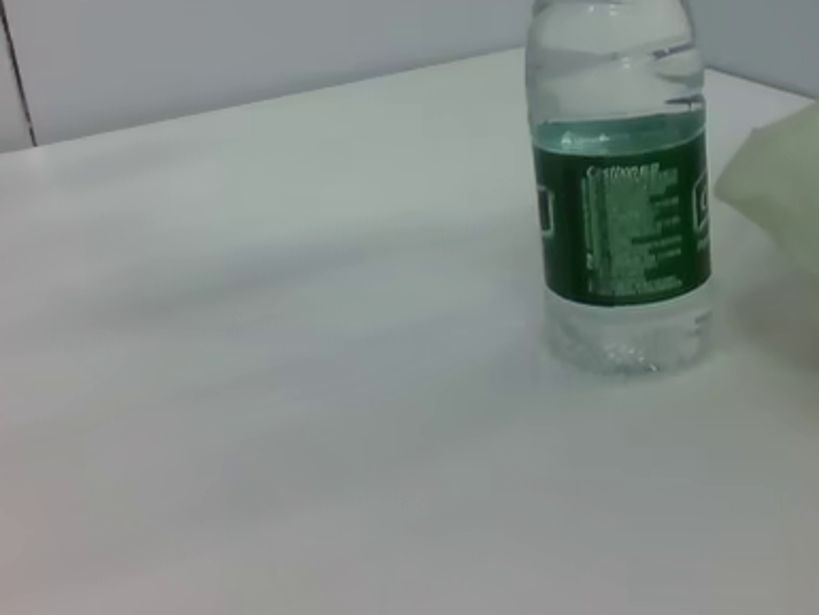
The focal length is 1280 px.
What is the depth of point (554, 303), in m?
0.45
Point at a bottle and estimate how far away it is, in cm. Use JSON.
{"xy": [613, 60], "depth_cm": 40.9}
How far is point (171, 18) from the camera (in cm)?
84.0
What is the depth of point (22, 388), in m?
0.48
